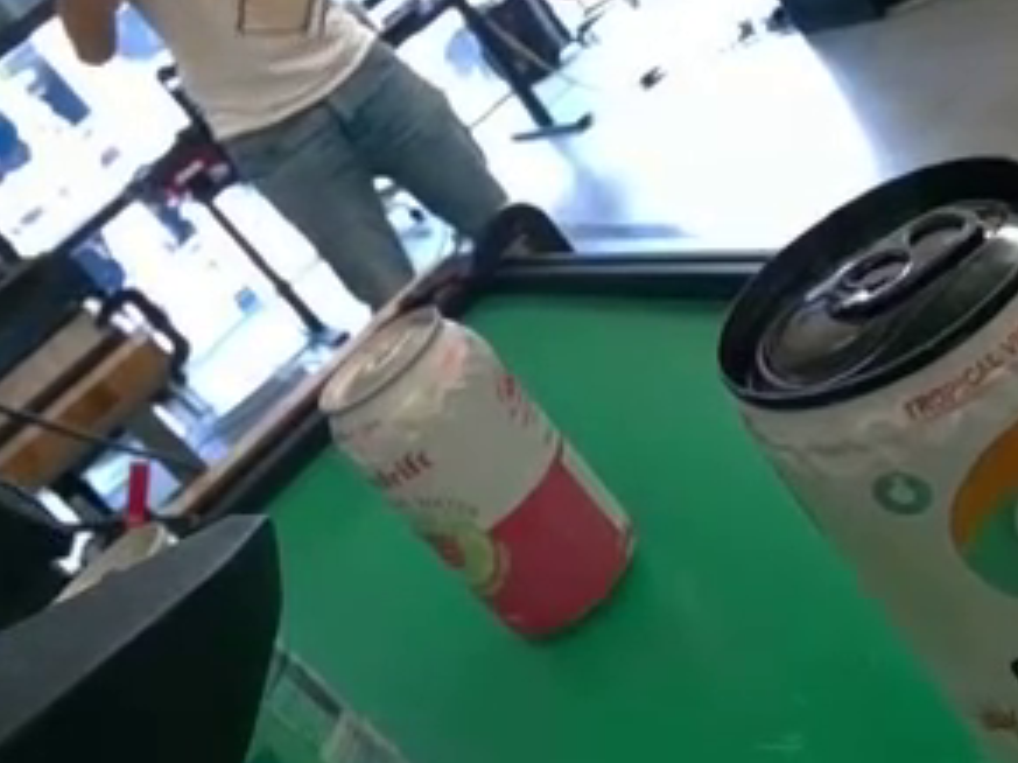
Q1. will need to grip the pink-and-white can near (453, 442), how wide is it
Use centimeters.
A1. 6.0 cm

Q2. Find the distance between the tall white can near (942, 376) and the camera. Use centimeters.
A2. 15.6 cm

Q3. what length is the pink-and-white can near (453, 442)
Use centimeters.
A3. 13.3 cm

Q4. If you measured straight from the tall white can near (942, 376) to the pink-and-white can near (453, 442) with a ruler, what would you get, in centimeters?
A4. 26.0 cm

